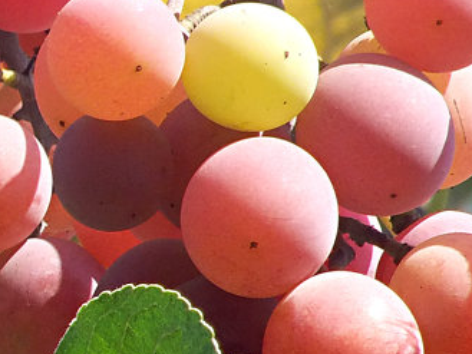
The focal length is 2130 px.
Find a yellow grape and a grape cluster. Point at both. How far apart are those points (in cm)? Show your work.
Yellow grape: pixel (250, 66), depth ≈ 24.8 cm
Grape cluster: pixel (145, 91), depth ≈ 25.4 cm
Difference across the image ≈ 1.2 cm
Depth difference = 25.4 - 24.8 = 0.6 cm
Straight-line distance = sqrt(difference across the image^2 + depth difference^2) = sqrt(1.2^2 + 0.6^2) = 1.3 cm
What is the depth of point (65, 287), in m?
0.253
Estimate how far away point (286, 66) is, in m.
0.249
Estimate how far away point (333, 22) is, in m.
0.319
